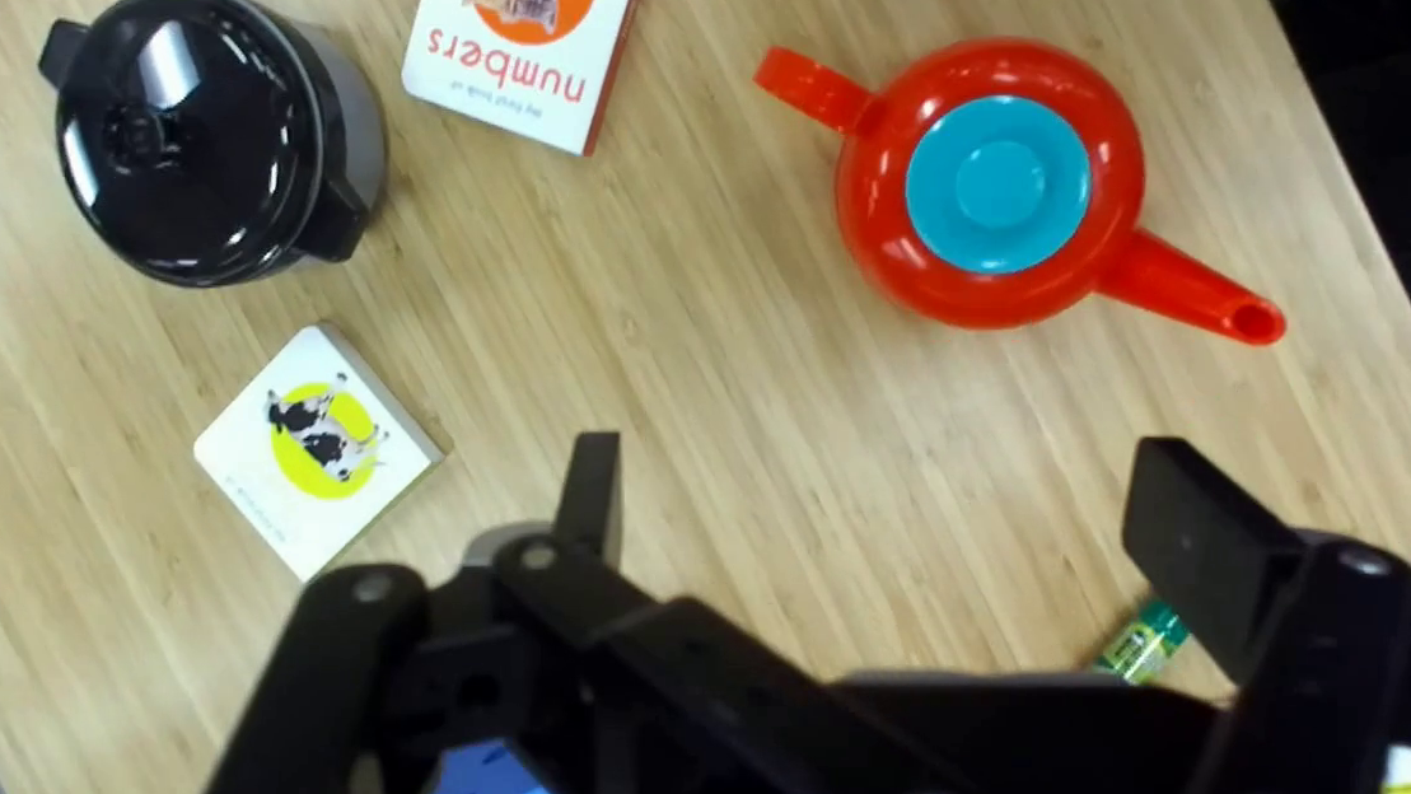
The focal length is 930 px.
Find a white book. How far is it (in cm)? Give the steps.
Location: (313, 449)
Edges: (252, 382), (375, 517)
Size in pixels = sqrt((375 - 252)**2 + (517 - 382)**2) = 183 px
Real size ~ 9.1 cm
Distance = focal length * real size / size in pixels = 930 * 9.1 / 183 = 46.2 cm
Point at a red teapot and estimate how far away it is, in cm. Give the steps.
Location: (991, 173)
Edges: (1013, 326), (1029, 43)
Size in pixels = sqrt((1029 - 1013)**2 + (326 - 43)**2) = 283 px
Real size ~ 9.4 cm
Distance = focal length * real size / size in pixels = 930 * 9.4 / 283 = 30.9 cm
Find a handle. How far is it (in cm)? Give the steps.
Location: (799, 80)
Edges: (764, 60), (861, 116)
Size in pixels = sqrt((861 - 764)**2 + (116 - 60)**2) = 112 px
Real size ~ 3.9 cm
Distance = focal length * real size / size in pixels = 930 * 3.9 / 112 = 32.4 cm
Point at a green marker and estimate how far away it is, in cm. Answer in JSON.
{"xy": [1139, 653], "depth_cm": 38.2}
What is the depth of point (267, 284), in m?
0.464
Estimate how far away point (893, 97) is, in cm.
31.4
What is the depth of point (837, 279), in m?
0.406
